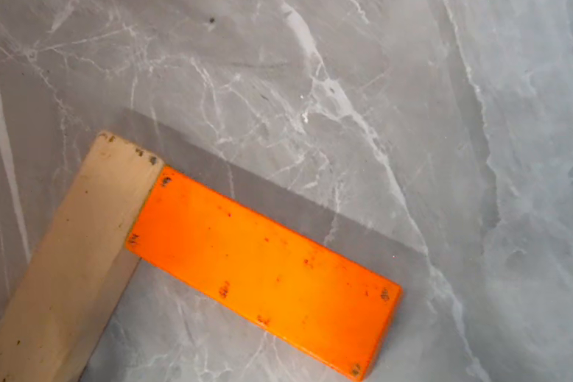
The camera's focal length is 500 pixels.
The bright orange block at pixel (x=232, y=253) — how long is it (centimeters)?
It's about 8.9 centimeters long.
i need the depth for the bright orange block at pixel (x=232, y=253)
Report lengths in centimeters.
I'd say 15.7 centimeters.
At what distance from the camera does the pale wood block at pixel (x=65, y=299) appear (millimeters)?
Estimated at 165 millimeters.
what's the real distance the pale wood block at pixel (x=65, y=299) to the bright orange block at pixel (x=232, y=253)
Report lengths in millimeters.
About 60 millimeters.
